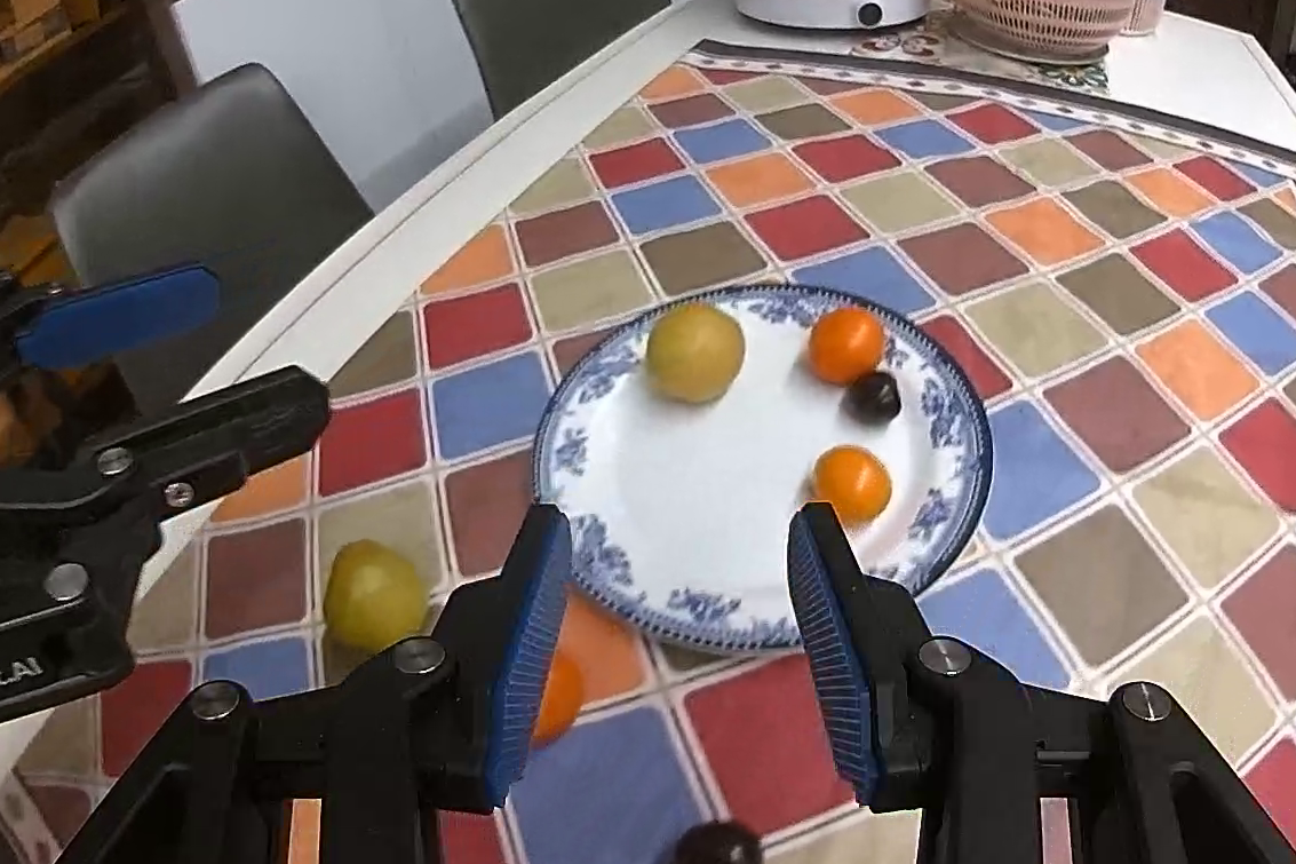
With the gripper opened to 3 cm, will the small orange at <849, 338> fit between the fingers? no
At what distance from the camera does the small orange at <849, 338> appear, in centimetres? about 33.6 cm
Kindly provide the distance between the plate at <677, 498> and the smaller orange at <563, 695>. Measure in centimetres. about 11.0 cm
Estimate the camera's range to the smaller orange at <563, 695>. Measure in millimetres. about 230 mm
